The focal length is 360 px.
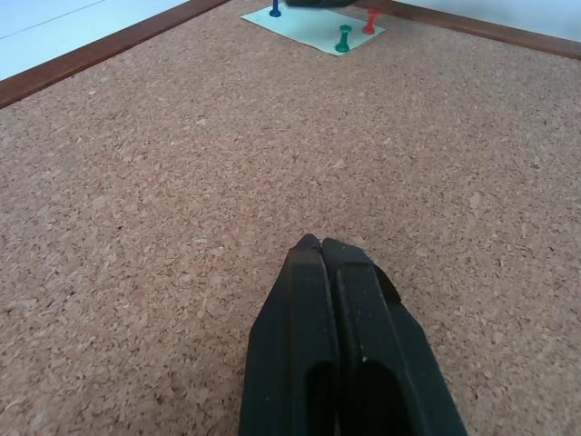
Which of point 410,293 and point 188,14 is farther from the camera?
point 188,14

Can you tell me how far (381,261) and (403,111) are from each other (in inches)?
3.26

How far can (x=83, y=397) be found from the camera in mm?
81

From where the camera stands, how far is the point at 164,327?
9.2cm

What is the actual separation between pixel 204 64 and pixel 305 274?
0.478 ft

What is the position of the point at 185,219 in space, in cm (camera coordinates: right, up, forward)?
(-3.4, 0.1, 11.5)

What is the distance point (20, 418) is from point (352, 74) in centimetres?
17.8

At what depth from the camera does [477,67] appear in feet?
0.612

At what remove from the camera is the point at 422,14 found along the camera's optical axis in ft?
0.753

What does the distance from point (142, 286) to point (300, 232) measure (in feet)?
0.159

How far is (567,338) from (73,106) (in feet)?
0.640

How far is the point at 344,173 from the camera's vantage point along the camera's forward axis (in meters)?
0.131

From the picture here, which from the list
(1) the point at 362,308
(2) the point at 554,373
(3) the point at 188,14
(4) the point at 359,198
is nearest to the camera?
(1) the point at 362,308

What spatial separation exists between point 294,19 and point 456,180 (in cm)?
15.4

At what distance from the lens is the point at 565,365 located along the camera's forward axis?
88 millimetres

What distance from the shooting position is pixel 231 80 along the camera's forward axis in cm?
17.1

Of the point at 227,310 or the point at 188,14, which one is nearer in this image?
the point at 227,310

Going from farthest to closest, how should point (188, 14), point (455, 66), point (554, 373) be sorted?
point (188, 14) > point (455, 66) > point (554, 373)

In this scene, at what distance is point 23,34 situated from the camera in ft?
0.663

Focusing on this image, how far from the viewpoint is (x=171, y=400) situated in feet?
0.266

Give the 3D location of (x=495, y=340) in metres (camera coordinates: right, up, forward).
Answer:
(0.053, -0.031, 0.092)

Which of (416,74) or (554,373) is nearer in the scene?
(554,373)

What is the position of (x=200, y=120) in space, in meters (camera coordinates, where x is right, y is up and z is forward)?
(-0.038, 0.042, 0.150)
